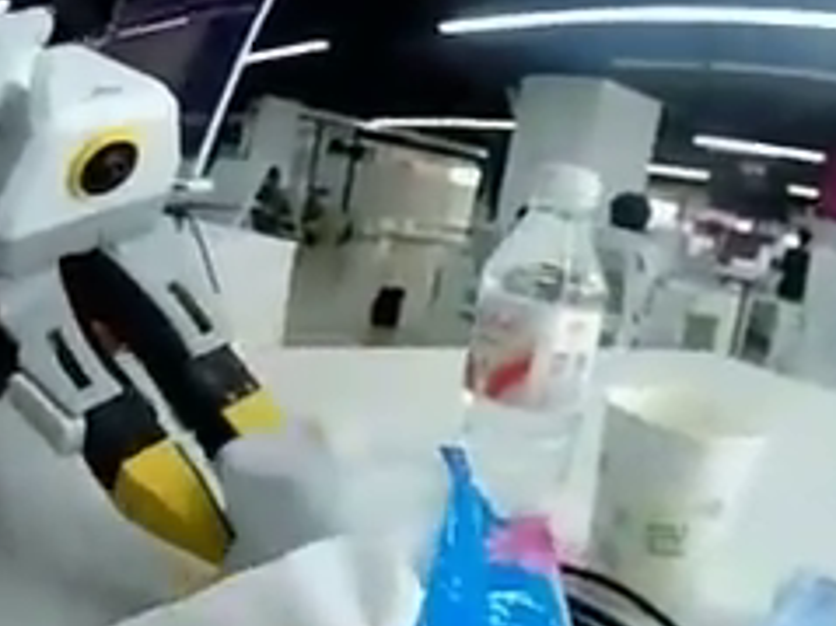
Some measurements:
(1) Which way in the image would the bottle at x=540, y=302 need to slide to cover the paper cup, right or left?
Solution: Right.
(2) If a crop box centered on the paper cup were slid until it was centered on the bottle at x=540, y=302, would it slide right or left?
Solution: Left.
